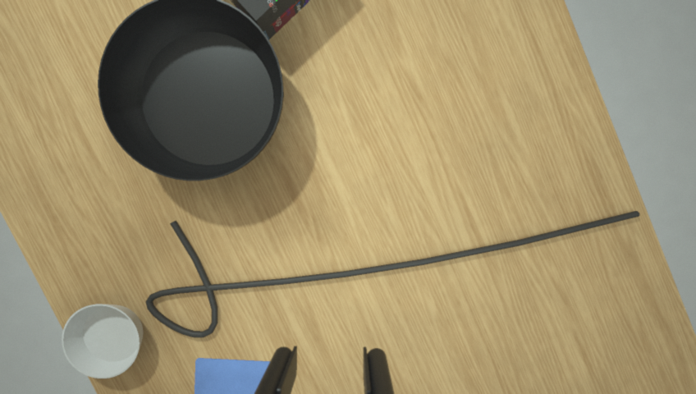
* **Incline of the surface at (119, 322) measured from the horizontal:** 0 deg
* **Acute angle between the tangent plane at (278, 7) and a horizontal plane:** 90 deg
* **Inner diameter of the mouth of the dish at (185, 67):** 14.2cm
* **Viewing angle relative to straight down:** 3 deg
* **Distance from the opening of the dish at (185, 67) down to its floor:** 3.0cm
